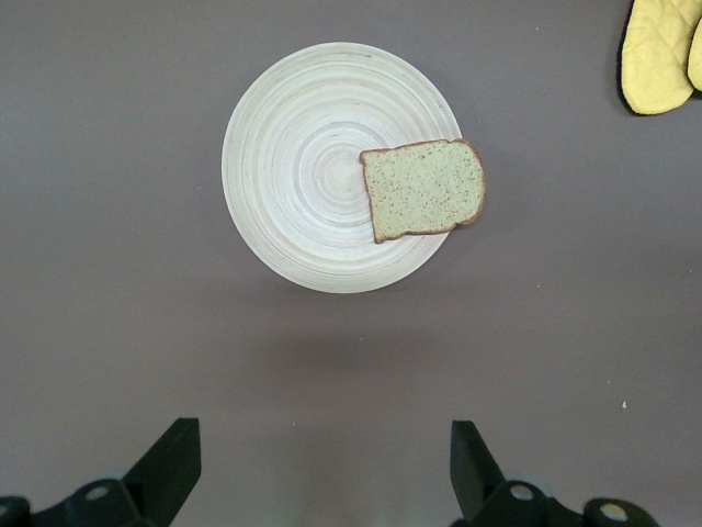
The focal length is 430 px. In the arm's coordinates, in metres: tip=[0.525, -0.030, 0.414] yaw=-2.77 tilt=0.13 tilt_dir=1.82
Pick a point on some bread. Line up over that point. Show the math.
Bread: at (425, 187)
Spot straight below the gripper: (350, 251)
Gap right in the image ≈ 0.091 m
Gap up in the image ≈ 0.082 m
Image right, in the arm's axes = (cos(yaw), sin(yaw)) = (cos(-2.77), sin(-2.77)) = (-0.932, -0.363)
Image up, in the arm's axes = (-sin(yaw), cos(yaw)) = (0.363, -0.932)
Move = gap right × image right + gap up × image up = 0.091 × (-0.932, -0.363) + 0.082 × (0.363, -0.932) = (-0.055, -0.109) m
New position = tip + move = (0.525, -0.030) + (-0.055, -0.109) = (0.470, -0.139) m
Length of the move = √((-0.055)² + (-0.109)²) = 0.122 m
Lined up before moving (within 0.02 m)? 0.122 ≥ 0.02, so no
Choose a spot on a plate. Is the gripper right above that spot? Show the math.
Plate: at (337, 99)
Spot straight below the gripper: (350, 251)
Gap right in the image ≈ -0.012 m
Gap up in the image ≈ 0.188 m
Image right, in the arm's axes = (cos(yaw), sin(yaw)) = (cos(-2.77), sin(-2.77)) = (-0.932, -0.363)
Image up, in the arm's axes = (-sin(yaw), cos(yaw)) = (0.363, -0.932)
Move = gap right × image right + gap up × image up = -0.012 × (-0.932, -0.363) + 0.188 × (0.363, -0.932) = (0.079, -0.171) m
New position = tip + move = (0.525, -0.030) + (0.079, -0.171) = (0.604, -0.201) m
Length of the move = √(0.079² + (-0.171)²) = 0.188 m
Lined up (within 0.02 m)? 0.188 ≥ 0.02, so no
